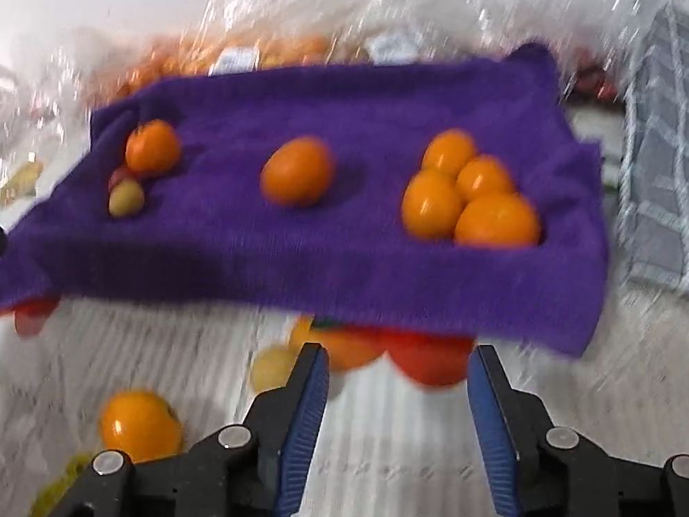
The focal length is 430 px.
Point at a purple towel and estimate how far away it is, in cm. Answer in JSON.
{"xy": [205, 236], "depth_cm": 18.8}
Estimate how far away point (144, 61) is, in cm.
38.5
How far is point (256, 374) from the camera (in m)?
0.159
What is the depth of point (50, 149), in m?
0.334
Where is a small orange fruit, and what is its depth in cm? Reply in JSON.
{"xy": [298, 174], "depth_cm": 23.3}
